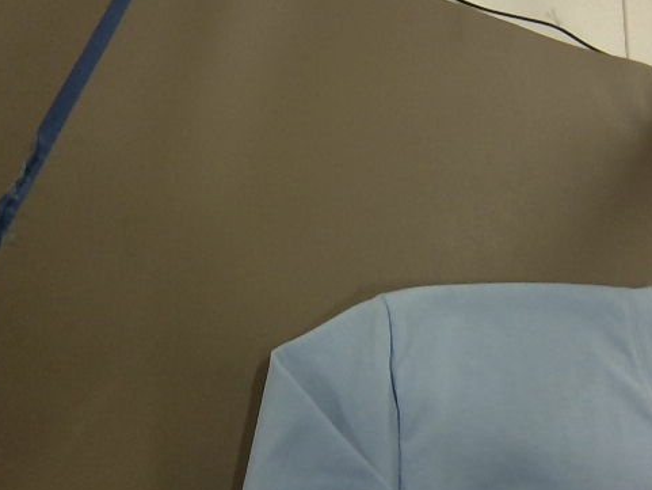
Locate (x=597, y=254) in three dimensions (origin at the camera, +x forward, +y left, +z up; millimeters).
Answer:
(354, -153, -5)

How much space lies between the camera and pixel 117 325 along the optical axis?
0.895ft

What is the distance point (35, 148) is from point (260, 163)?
0.108 m

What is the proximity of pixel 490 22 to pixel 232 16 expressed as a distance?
0.174m

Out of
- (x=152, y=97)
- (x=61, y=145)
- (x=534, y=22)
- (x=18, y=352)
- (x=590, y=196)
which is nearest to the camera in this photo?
(x=18, y=352)

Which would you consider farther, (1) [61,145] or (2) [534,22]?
(2) [534,22]

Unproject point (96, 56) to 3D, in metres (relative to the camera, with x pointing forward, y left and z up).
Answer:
(0.334, 0.121, 0.100)

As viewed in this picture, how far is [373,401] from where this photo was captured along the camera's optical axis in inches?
11.17

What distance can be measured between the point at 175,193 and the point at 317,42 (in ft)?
0.447

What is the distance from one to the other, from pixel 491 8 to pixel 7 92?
0.447m

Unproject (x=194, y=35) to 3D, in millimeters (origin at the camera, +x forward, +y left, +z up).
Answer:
(356, 74, 118)

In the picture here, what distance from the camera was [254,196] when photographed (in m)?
0.319

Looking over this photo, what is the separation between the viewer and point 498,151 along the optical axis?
0.371m

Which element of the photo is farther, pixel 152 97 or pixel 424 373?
pixel 152 97

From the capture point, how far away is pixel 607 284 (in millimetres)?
346

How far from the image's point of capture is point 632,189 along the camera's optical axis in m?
0.383

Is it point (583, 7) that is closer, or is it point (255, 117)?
point (255, 117)

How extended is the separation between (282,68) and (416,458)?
221 mm

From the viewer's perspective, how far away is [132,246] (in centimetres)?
29.1

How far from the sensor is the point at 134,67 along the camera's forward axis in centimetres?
33.7

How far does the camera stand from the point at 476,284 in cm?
32.6

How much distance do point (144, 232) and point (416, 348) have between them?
0.139 metres

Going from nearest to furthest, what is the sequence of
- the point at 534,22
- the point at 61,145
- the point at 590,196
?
1. the point at 61,145
2. the point at 590,196
3. the point at 534,22
